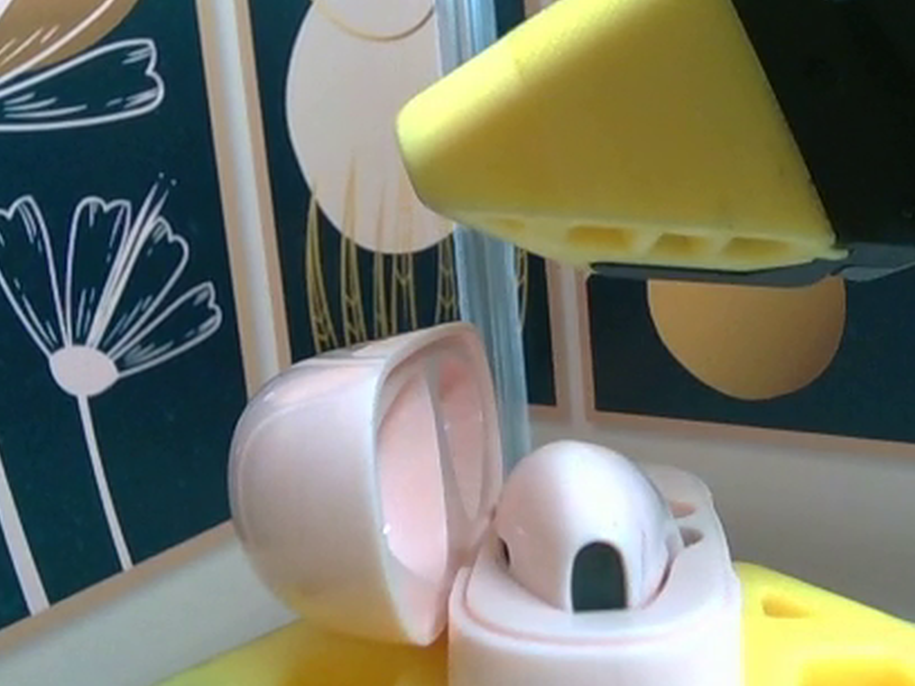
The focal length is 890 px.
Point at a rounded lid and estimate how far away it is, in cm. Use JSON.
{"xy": [364, 467], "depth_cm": 5.9}
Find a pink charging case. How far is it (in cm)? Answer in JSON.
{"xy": [380, 518], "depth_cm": 5.9}
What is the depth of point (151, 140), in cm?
57.5
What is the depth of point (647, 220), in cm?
12.4
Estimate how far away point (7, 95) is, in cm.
49.9
